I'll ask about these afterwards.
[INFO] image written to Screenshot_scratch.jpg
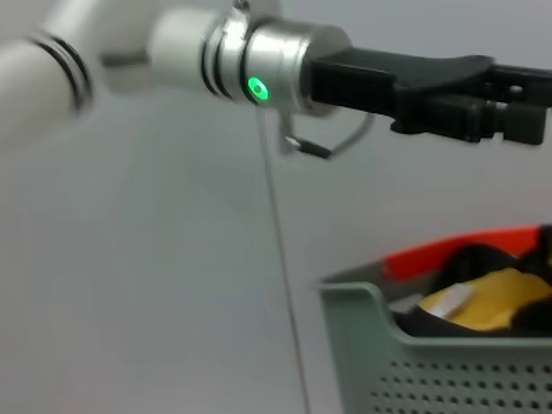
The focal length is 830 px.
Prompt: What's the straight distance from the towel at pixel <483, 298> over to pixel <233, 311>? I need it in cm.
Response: 26

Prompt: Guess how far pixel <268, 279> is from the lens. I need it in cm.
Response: 74

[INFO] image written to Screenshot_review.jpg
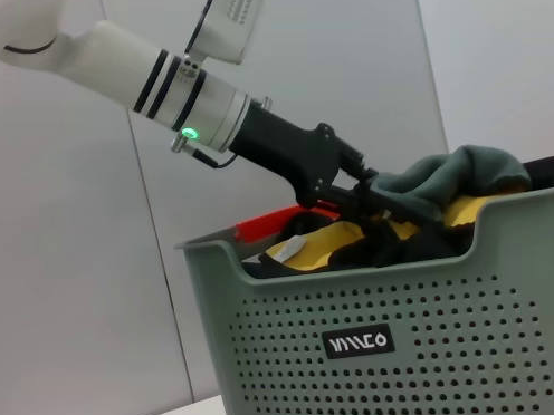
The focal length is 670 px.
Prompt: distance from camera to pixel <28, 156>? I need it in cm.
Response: 72

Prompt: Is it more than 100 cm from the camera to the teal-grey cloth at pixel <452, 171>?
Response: No.

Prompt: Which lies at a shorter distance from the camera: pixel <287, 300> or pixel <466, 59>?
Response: pixel <287, 300>

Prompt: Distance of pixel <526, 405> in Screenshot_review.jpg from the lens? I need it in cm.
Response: 45

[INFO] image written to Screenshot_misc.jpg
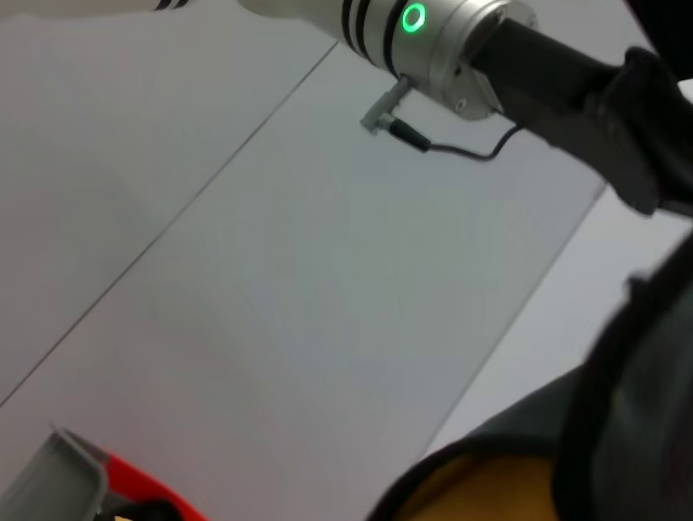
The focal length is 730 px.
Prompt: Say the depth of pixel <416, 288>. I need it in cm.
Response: 80

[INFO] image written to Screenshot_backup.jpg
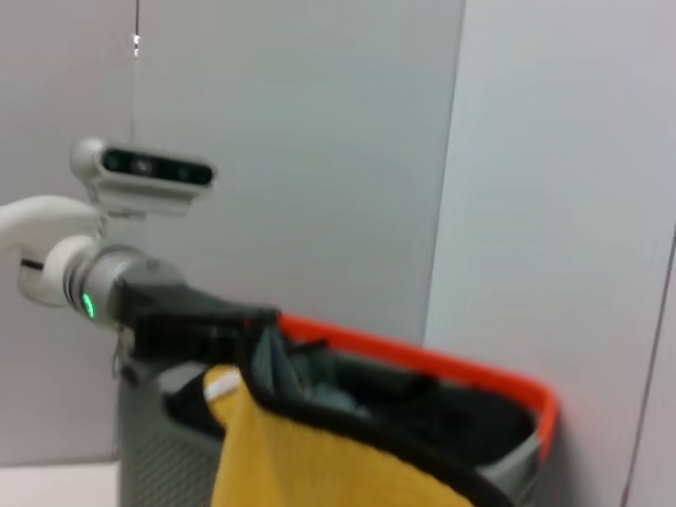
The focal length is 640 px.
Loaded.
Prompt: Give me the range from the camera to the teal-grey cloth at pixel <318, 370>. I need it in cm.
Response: 70

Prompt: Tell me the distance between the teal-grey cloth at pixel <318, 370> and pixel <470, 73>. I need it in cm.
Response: 39

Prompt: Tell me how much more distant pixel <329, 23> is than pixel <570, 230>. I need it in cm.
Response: 12

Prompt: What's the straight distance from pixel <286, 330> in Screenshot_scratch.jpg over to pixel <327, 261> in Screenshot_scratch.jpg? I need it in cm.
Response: 7

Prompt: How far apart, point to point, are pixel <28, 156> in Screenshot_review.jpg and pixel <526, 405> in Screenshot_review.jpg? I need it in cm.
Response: 53

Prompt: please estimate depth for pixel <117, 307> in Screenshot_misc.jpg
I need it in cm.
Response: 65

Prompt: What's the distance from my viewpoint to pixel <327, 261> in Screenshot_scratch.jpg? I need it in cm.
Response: 75

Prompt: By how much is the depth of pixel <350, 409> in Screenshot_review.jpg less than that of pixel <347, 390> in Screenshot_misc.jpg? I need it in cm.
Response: 26

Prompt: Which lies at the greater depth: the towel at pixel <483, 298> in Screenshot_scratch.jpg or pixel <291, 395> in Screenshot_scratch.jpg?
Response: pixel <291, 395> in Screenshot_scratch.jpg

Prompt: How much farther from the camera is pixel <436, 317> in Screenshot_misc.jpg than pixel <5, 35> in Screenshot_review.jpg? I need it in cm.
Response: 37

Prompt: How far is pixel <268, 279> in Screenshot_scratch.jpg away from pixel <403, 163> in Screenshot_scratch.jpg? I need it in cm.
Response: 16

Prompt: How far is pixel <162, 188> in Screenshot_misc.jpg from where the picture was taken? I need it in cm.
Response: 66

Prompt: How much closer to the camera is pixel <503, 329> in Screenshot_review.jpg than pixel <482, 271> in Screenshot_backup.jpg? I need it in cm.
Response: 30

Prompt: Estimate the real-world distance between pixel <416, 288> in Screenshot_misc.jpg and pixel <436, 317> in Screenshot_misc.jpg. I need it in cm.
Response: 4

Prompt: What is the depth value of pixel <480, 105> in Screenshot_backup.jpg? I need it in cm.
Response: 75

